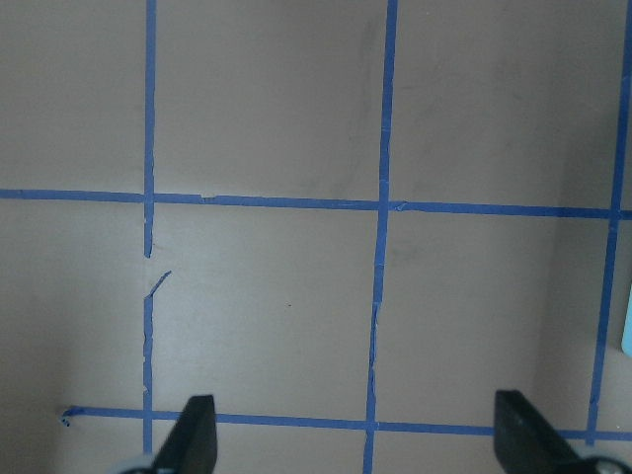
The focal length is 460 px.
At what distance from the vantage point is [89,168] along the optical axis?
1.577ft

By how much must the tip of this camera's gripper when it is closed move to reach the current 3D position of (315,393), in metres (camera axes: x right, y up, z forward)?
(-0.018, -0.114, 0.339)

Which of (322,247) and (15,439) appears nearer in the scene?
(322,247)

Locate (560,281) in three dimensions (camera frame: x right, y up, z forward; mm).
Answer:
(251, -51, 479)

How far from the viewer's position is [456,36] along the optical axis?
18.00 inches

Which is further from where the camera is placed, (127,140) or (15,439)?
(15,439)

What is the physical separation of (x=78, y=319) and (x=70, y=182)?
0.149 meters

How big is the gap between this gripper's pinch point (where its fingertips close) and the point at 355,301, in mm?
329

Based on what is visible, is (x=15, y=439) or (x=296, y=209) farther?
(x=15, y=439)

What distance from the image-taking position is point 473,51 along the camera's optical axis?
1.504ft

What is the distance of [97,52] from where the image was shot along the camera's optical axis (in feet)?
1.537

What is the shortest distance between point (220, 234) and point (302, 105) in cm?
16.0

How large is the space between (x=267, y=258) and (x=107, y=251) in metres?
0.172

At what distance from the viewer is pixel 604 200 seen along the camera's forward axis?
469 mm

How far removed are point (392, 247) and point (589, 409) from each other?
0.278 metres

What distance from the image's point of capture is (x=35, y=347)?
502mm

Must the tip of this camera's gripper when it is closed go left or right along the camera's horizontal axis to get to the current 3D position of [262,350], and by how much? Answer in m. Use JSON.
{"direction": "left", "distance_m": 0.076}

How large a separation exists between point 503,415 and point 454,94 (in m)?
0.388

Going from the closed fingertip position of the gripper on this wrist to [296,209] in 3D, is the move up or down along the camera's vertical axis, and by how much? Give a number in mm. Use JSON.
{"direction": "up", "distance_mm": 85}

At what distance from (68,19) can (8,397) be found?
16.42 inches

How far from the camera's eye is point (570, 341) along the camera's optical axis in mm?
485

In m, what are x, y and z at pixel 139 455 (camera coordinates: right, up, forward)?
(-0.205, -0.250, 0.512)

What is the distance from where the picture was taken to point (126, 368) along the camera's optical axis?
19.76 inches

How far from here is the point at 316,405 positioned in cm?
50.0

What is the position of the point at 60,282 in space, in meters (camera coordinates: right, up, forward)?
(-0.283, -0.053, 0.494)
